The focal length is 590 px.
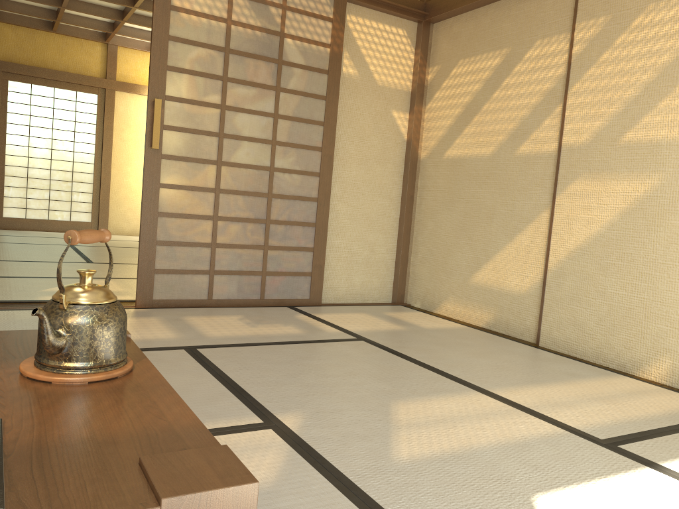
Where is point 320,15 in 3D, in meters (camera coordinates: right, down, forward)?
(-0.13, -1.66, 4.08)

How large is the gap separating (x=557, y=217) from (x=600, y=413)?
1.47m

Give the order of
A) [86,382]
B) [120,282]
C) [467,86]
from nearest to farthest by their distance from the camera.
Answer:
[86,382], [467,86], [120,282]

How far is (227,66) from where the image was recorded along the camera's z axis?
3.79m

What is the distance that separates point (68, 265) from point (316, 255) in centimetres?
249

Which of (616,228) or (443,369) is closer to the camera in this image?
(443,369)

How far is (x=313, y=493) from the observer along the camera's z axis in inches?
58.6

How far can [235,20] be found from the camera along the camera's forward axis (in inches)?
149

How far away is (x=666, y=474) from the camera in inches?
70.8

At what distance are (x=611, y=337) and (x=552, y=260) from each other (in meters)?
0.57

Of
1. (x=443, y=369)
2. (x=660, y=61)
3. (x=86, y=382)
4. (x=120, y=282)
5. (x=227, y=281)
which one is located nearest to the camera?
(x=86, y=382)

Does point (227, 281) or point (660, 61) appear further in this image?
point (227, 281)

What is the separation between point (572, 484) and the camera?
5.48 ft

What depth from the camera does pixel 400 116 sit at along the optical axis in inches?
183

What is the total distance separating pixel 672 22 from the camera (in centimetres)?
295

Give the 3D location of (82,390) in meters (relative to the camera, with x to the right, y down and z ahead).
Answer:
(-0.48, 0.26, 1.11)

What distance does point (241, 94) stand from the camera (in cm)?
387

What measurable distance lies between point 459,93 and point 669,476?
3158 mm

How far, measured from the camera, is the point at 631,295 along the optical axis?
3.08 m

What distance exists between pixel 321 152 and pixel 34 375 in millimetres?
3248

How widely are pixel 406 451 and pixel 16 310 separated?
251cm

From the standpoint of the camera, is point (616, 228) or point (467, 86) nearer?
point (616, 228)

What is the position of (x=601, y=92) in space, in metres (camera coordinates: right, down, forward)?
(1.46, -0.91, 3.28)
